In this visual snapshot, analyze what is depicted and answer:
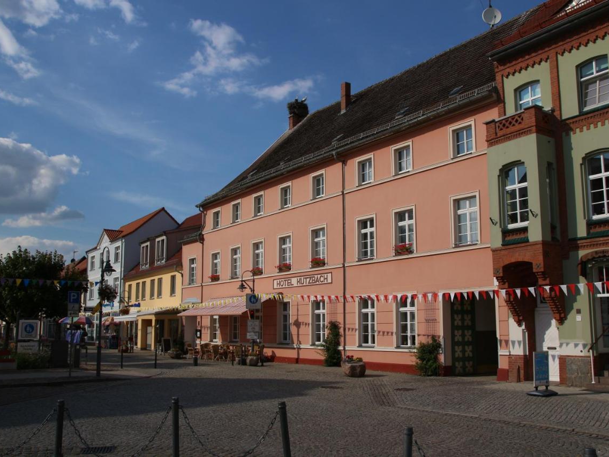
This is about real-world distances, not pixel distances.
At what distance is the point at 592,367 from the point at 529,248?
3.54m

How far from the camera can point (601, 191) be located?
16.9 meters

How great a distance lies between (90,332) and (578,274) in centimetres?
5374

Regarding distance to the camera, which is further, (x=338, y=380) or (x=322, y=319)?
(x=322, y=319)

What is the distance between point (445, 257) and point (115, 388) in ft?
37.7

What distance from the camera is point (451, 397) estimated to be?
49.9 ft

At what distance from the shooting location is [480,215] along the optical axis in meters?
20.1

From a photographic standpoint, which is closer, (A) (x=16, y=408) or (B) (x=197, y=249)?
(A) (x=16, y=408)

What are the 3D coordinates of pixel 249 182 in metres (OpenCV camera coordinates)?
(-2.92, -2.47, 33.30)

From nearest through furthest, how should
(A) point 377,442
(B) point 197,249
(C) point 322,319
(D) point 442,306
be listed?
(A) point 377,442 → (D) point 442,306 → (C) point 322,319 → (B) point 197,249

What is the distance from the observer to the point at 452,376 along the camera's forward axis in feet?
67.8

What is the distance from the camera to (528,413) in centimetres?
1249

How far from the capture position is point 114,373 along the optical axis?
949 inches

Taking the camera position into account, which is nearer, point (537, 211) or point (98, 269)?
point (537, 211)

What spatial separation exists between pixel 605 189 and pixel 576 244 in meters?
1.68

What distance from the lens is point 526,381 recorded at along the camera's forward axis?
18.1 m

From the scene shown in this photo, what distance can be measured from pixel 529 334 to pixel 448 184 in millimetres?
5832

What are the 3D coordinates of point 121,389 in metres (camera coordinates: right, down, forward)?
(-5.42, 4.77, 18.48)

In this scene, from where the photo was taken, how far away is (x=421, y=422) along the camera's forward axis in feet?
38.9

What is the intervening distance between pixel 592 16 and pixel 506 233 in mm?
6482

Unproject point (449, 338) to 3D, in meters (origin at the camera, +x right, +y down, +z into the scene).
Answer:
(4.99, 3.77, 21.18)

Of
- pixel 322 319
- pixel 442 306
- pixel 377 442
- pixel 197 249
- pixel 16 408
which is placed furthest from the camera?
pixel 197 249

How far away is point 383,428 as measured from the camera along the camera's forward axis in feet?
36.5
